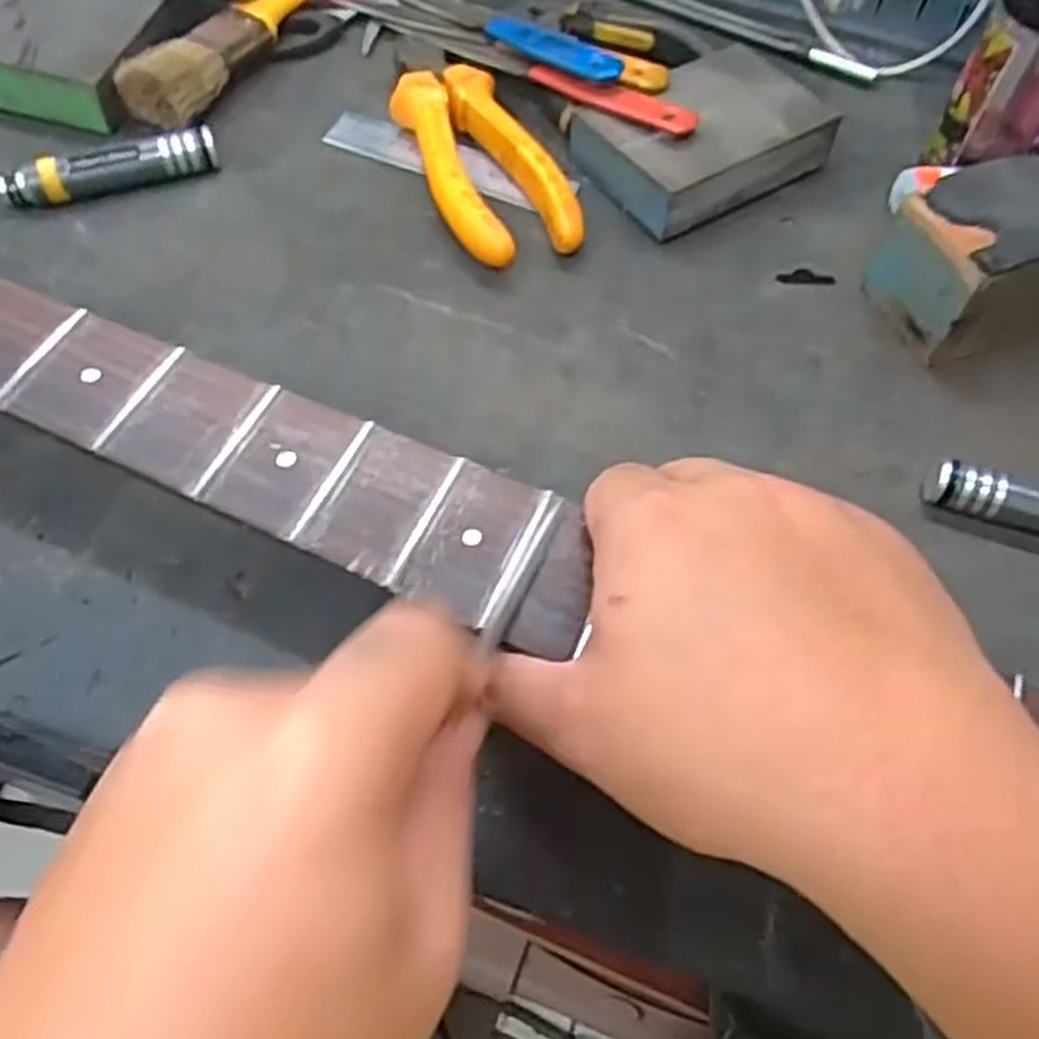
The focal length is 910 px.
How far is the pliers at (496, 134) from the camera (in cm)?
40.7
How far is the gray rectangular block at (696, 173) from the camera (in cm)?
40.9
